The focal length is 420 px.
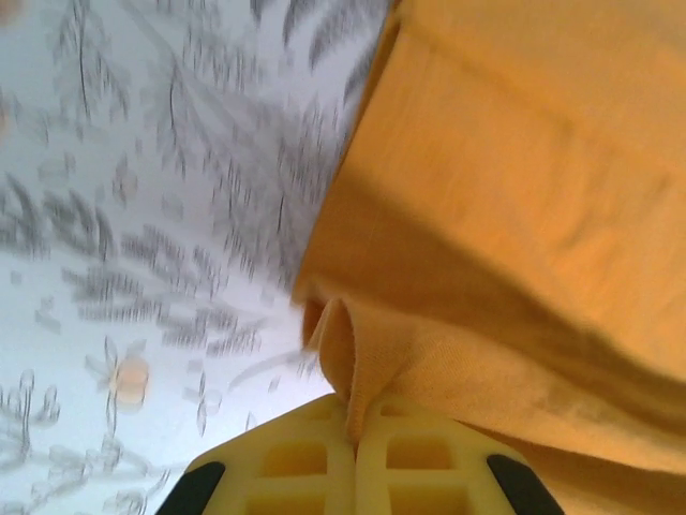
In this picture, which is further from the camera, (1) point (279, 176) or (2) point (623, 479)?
(2) point (623, 479)

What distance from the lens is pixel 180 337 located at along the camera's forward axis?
0.498 ft

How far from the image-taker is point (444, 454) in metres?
0.07

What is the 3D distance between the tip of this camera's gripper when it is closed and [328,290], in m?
0.07

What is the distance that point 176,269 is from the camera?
0.15 m

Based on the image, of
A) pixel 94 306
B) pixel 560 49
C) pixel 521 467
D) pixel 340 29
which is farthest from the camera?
pixel 560 49

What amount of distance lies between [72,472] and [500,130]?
21.2cm

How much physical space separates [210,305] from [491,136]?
136mm

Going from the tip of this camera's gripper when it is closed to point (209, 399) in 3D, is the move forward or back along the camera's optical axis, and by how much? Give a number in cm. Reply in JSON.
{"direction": "forward", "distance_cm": 6.1}

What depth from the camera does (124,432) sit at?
14.7 cm

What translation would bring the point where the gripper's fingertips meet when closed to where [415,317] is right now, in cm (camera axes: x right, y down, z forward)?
(2.6, -1.0, 7.8)

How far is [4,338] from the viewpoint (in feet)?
0.45

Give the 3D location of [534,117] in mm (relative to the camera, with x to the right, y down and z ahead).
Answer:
(84, -63, 186)

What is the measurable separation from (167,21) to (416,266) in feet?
0.43

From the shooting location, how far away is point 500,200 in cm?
18.2

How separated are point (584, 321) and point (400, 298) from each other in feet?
0.30

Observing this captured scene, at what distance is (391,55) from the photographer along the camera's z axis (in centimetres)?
17.0

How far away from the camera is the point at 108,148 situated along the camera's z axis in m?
0.14

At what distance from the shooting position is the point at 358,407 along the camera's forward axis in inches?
3.09

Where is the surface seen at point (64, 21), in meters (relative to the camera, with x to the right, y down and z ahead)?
(-0.097, -0.081, 0.142)

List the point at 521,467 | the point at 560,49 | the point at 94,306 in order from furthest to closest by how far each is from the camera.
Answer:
the point at 560,49 → the point at 94,306 → the point at 521,467

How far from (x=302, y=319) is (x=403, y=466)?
0.309 feet

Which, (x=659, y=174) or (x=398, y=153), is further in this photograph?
(x=659, y=174)

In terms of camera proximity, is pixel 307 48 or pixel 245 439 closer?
pixel 245 439

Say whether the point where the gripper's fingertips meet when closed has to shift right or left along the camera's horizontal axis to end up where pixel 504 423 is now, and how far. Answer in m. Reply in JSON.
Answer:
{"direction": "right", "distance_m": 0.061}

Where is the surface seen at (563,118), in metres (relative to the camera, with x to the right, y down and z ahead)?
(0.099, -0.064, 0.189)

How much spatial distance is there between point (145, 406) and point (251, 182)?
0.294 feet
